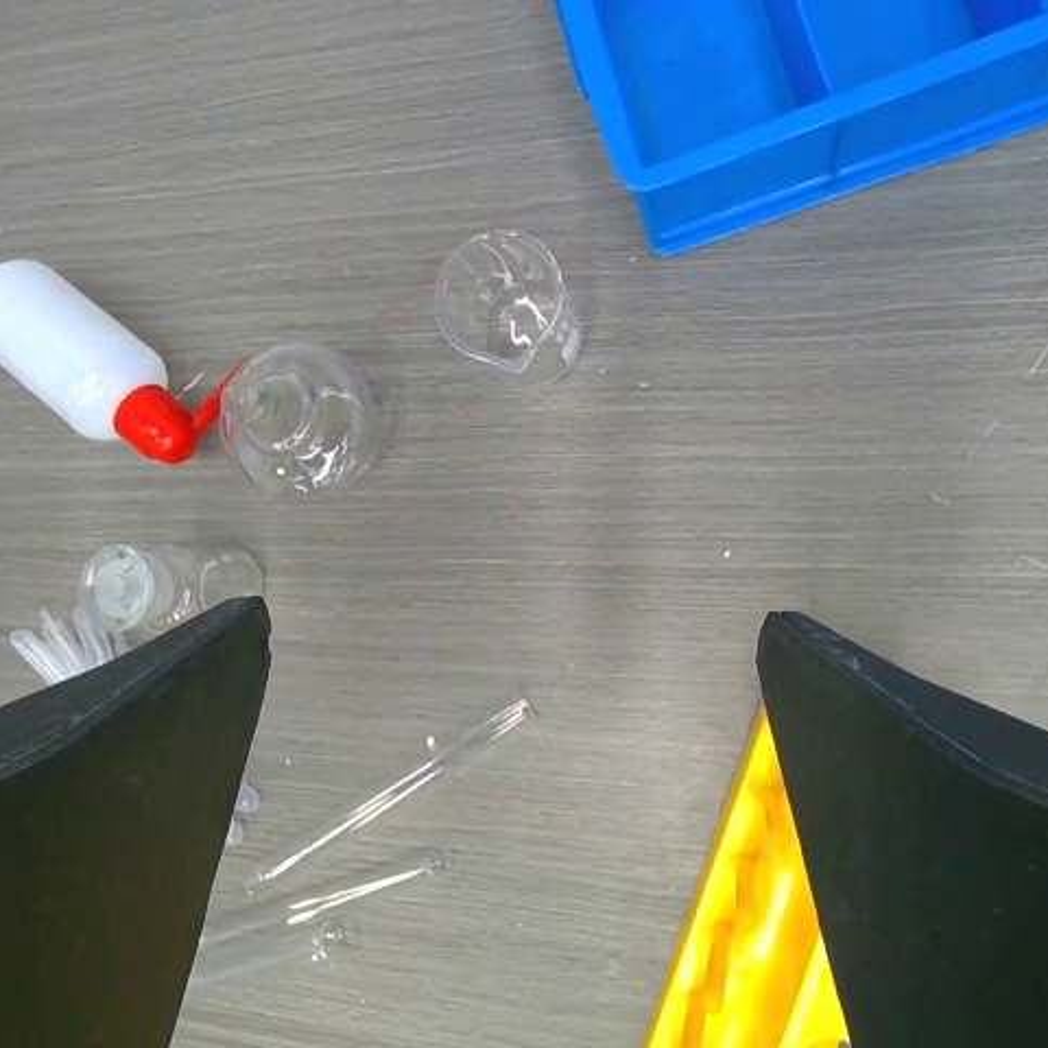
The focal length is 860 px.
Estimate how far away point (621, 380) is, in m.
0.420
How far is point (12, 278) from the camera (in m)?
0.451
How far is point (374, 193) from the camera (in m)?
0.461
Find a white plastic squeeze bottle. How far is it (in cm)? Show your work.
Position in the image: (53, 339)
Endpoints: (53, 408), (116, 322)
Apparent span = sqrt((116 - 53)**2 + (408 - 322)**2) = 107 px
Actual span ~ 5.6 cm
Distance = focal length * actual span / apparent span = 860 * 5.6 / 107 = 45.0 cm
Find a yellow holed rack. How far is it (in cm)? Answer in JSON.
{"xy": [752, 977], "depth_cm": 34.9}
